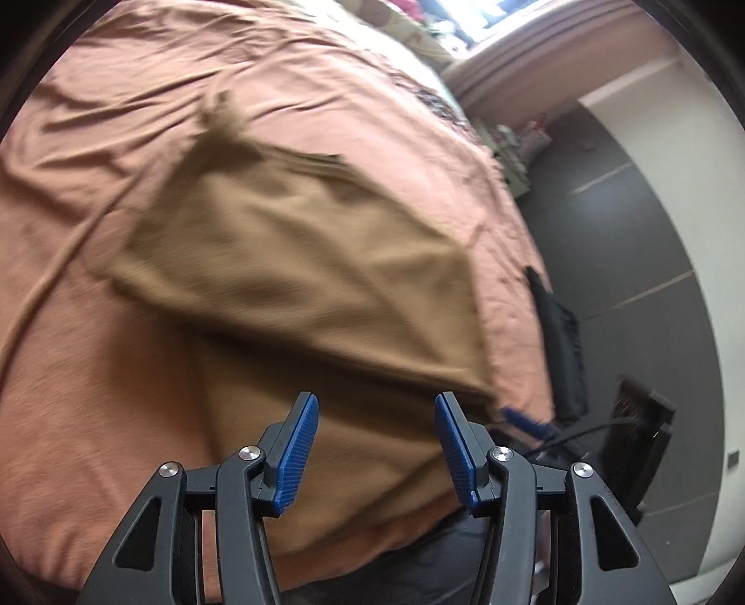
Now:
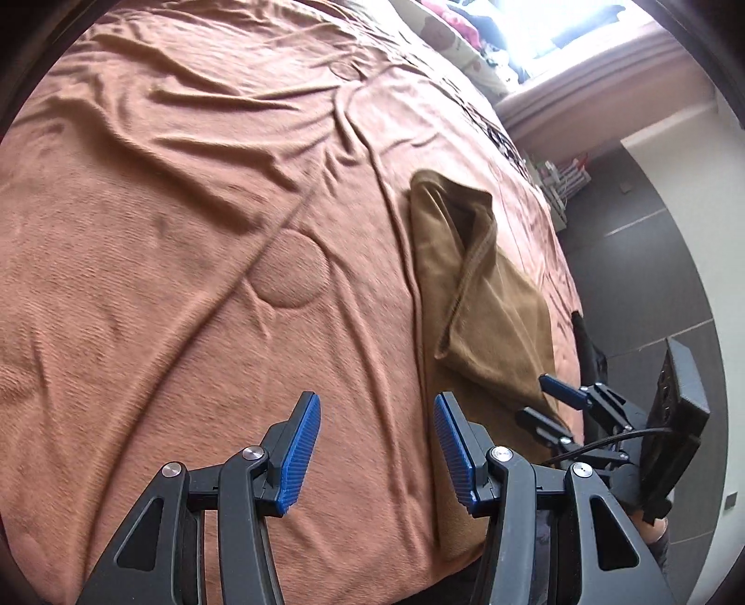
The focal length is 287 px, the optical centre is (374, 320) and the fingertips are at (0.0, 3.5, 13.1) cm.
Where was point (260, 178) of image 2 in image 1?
[101, 173]
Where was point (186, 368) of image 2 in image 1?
[28, 342]
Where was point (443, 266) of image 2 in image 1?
[271, 222]
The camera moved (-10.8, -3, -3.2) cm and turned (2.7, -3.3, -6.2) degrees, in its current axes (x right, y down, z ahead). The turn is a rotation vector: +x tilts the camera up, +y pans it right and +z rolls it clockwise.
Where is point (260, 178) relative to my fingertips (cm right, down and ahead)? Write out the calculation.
In image 1: (101, 173)
Lens distortion: too large to triangulate
Estimated depth ≈ 16.6 cm
Right of the camera ≈ -7.7 cm
Down from the camera ≈ -9.7 cm
From the fingertips = (right, down, depth) - fingertips = (-7.7, -9.7, 16.6) - (0.0, 3.5, 13.1) = (-7.7, -13.2, 3.5) cm
Would the fingertips close on that exact spot? no
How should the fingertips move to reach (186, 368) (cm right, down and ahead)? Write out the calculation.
In image 1: (28, 342)
Lens distortion: too large to triangulate
Estimated depth ≈ 11.1 cm
Right of the camera ≈ -8.8 cm
Down from the camera ≈ 2.2 cm
From the fingertips = (right, down, depth) - fingertips = (-8.8, 2.2, 11.1) - (0.0, 3.5, 13.1) = (-8.8, -1.3, -2.0) cm
Would the fingertips close on that exact spot? no
